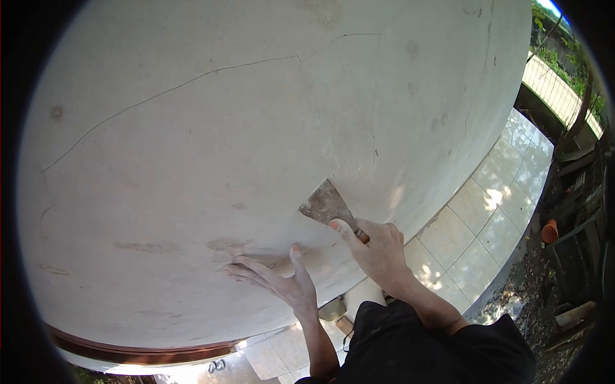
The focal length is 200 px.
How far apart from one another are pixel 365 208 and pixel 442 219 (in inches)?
54.60

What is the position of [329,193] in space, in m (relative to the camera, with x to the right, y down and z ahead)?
(0.015, -0.004, 0.251)

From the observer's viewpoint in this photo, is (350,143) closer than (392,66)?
No

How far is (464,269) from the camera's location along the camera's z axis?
3.727 ft

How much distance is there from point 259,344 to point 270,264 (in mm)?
1759

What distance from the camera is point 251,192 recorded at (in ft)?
0.613

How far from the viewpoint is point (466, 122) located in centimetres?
42.8

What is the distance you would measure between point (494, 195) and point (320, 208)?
1913mm

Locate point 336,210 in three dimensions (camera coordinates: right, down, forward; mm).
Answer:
(24, 19, 261)

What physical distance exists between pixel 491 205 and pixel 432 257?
77.6cm

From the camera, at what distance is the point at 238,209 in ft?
0.628

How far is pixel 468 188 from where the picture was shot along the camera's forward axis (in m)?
1.399

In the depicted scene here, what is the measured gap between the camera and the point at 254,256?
0.281m

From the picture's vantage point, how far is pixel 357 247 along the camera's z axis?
251 mm

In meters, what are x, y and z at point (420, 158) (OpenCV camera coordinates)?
(0.218, -0.082, 0.377)

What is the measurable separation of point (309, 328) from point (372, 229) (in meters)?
0.232

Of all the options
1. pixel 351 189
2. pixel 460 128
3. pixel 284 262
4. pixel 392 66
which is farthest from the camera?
pixel 460 128

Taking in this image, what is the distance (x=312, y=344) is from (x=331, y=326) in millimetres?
1266

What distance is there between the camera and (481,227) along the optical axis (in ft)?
3.990

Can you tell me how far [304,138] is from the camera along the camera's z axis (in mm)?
179

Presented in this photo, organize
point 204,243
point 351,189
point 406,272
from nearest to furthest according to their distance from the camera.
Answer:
point 204,243, point 406,272, point 351,189

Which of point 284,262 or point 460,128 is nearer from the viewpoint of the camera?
point 284,262

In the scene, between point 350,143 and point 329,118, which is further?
point 350,143
